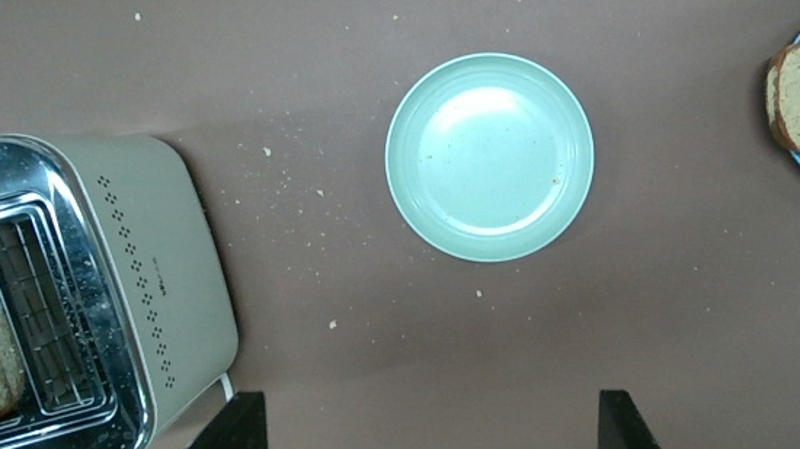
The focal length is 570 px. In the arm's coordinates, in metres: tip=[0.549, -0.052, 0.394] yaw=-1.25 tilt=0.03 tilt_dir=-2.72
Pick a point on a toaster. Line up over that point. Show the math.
Toaster: pixel (102, 330)
Going straight down, the gripper lands at: (459, 205)
Error right in the image ~ -0.244 m
Error up in the image ~ -0.055 m
Image right, in the arm's axes = (cos(yaw), sin(yaw)) = (cos(-1.25), sin(-1.25)) = (0.315, -0.949)
Image up, in the arm's axes = (-sin(yaw), cos(yaw)) = (0.949, 0.315)
Move = error right * image right + error up * image up = -0.244 * (0.315, -0.949) + (-0.055) * (0.949, 0.315) = (-0.129, 0.214) m
New position = tip + move = (0.549, -0.052) + (-0.129, 0.214) = (0.420, 0.162) m
Distance to move = sqrt((-0.129)**2 + 0.214**2) = 0.250 m
Lined up to begin with (within 0.02 m)? 0.250 >= 0.02, so no
